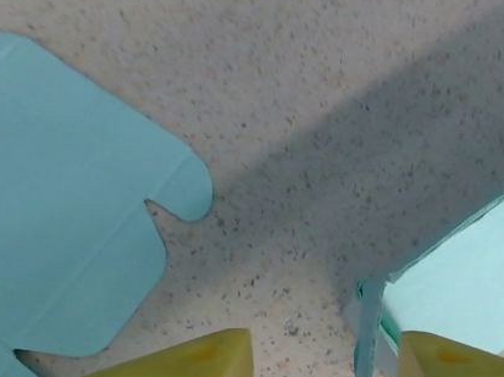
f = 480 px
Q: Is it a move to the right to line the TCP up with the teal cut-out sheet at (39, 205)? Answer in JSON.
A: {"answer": false}
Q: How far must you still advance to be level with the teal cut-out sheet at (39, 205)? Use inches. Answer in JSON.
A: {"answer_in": 6.6}
